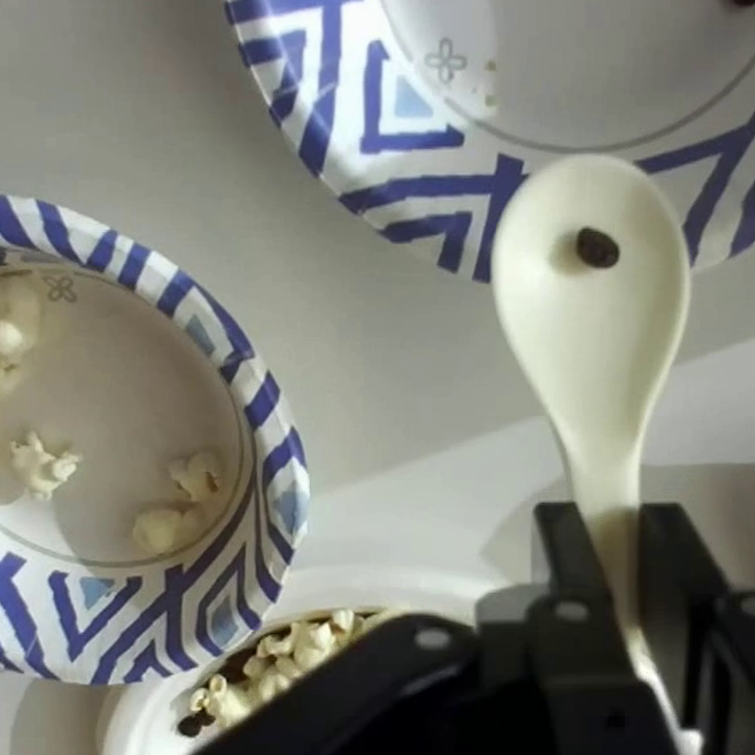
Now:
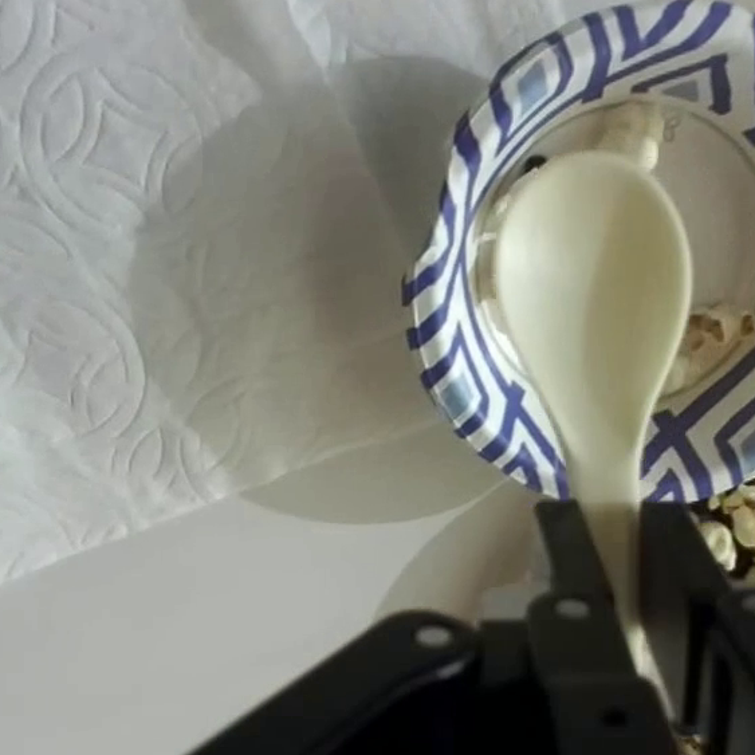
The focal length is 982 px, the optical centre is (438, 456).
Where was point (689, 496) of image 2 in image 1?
[170, 672]
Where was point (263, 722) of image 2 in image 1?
on the gripper
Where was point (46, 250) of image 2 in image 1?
out of view
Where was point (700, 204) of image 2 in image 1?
[128, 359]
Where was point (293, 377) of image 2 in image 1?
out of view
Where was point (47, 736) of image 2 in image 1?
out of view
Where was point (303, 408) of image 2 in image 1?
out of view
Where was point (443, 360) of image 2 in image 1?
out of view
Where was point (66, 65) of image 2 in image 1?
out of view
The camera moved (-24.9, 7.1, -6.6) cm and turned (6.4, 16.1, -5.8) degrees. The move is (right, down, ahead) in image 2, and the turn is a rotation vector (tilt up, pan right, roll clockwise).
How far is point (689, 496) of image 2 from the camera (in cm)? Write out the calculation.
Same point in image 1: (170, 672)
Lens distortion: small
Corrected for the turn = (170, 672) rotated by (-6.4, -16.1, 5.8) degrees = (-208, 780)
Disparity in x = -208 - 689 = -897 px
Pixels from centre = -208 - 438 = -646 px
Depth = (focal length × move right - pixels from centre × move ahead) / disparity = (982 × (-24.9) - (-646) × (-6.6)) / (-897) = (-24451.8 - 4263.6) / (-897) = -28715.4 / (-897) = 32.0 cm
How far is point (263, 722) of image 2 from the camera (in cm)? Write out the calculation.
Same point in image 1: it moves with the camera, so can't triangulate
Depth by eye ≈ 10.4 cm
